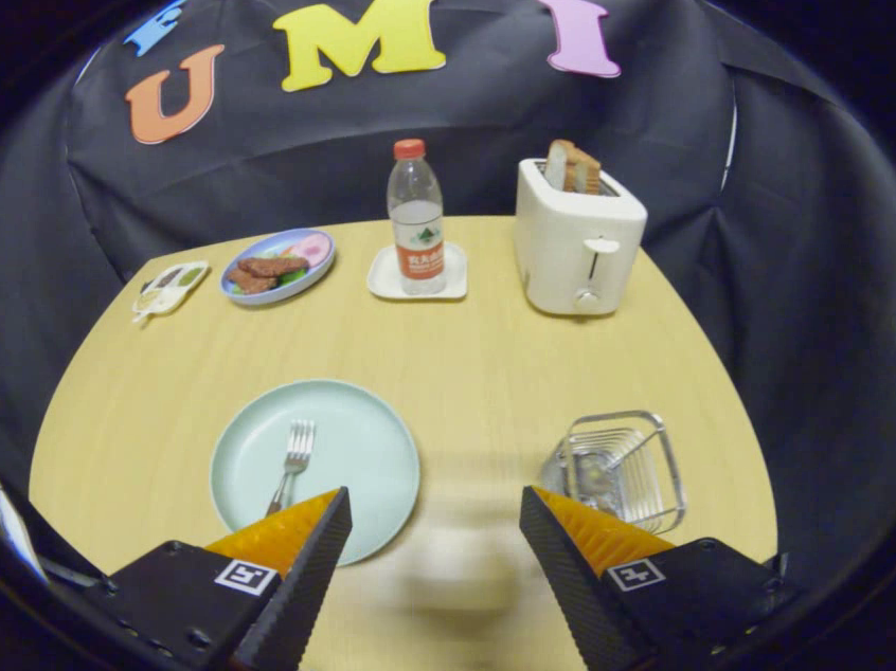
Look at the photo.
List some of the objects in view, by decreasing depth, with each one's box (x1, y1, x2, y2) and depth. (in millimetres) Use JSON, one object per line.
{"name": "blue oval plate", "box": [219, 229, 335, 306], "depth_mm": 564}
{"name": "white square tray", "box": [366, 242, 467, 301], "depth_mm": 487}
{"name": "brown meat", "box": [238, 257, 309, 278], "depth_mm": 484}
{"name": "plastic water bottle", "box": [388, 139, 446, 295], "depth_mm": 332}
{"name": "white toaster", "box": [514, 159, 647, 314], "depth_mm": 327}
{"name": "silver fork", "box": [266, 420, 316, 516], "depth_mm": 310}
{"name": "light green plate", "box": [211, 380, 419, 565], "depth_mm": 300}
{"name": "metal wire basket", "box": [541, 411, 687, 533], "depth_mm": 263}

